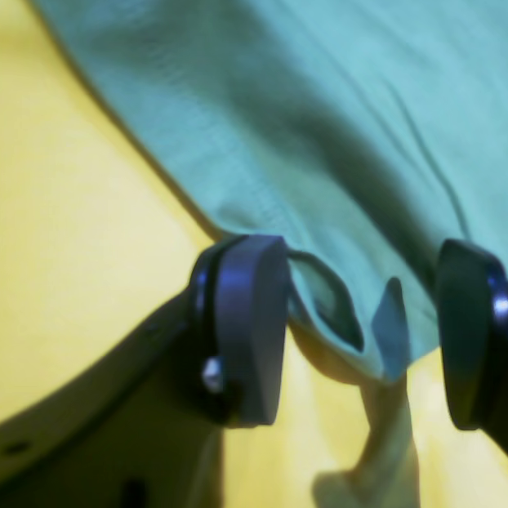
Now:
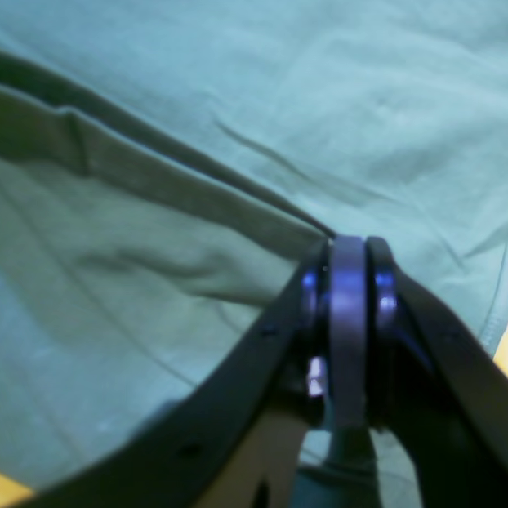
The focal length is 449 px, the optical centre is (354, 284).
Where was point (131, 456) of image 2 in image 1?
on the gripper
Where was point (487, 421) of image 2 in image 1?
on the gripper
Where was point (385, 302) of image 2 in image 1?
on the gripper
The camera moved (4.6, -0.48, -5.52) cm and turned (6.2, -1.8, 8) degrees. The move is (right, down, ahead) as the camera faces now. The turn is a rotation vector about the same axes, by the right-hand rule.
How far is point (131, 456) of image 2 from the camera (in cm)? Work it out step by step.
Match in image 1: it moves with the camera, so can't triangulate
Depth by eye ≈ 5.5 cm
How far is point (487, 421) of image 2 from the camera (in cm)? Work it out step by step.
Match in image 1: it moves with the camera, so can't triangulate
Depth by eye ≈ 6.2 cm
